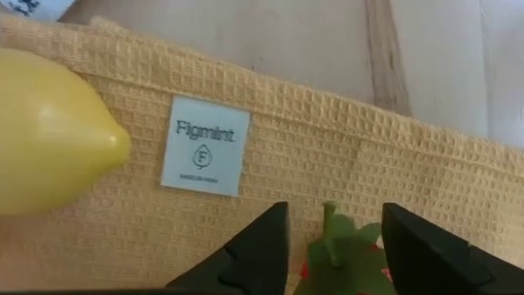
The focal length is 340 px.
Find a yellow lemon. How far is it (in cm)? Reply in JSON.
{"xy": [57, 140], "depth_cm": 8.2}
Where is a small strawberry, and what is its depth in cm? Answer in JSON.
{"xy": [345, 290], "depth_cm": 10.5}
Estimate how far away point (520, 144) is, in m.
0.151
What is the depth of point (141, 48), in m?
0.107
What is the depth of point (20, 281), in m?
0.107
